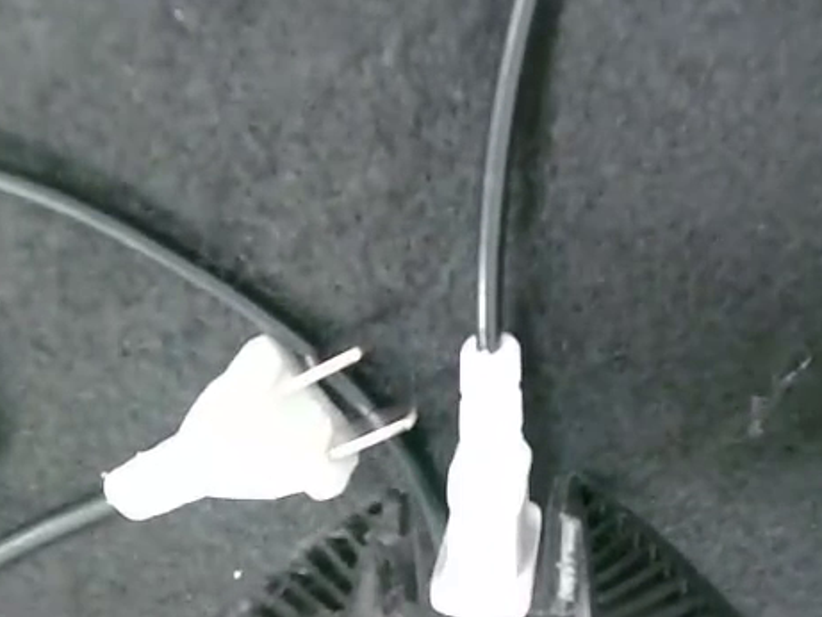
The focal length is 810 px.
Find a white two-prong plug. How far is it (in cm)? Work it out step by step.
Location: (263, 436)
Opposite edges: (203, 393), (297, 493)
Size in pixels = sqrt((297 - 203)**2 + (493 - 393)**2) = 137 px
Actual size ~ 2.0 cm
Distance from the camera = focal length * actual size / size in pixels = 810 * 2.0 / 137 = 11.8 cm
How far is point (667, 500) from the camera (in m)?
0.130
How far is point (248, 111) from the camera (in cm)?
10.2
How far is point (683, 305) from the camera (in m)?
0.113
